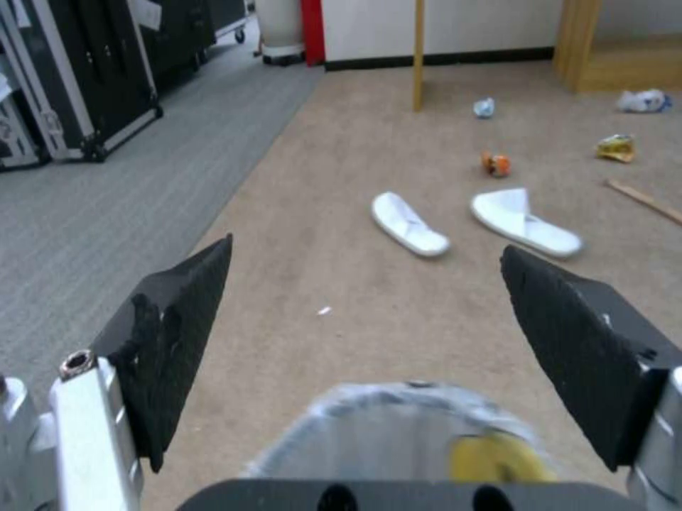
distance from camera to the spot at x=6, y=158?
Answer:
1.415 metres
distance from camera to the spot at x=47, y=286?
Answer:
0.889 metres
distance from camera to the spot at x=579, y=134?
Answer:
1.156 metres
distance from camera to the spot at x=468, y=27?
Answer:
1.830 metres
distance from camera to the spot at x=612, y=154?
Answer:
1.010 metres
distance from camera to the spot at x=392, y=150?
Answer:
1.224 metres
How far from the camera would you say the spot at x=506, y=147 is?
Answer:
1.147 metres
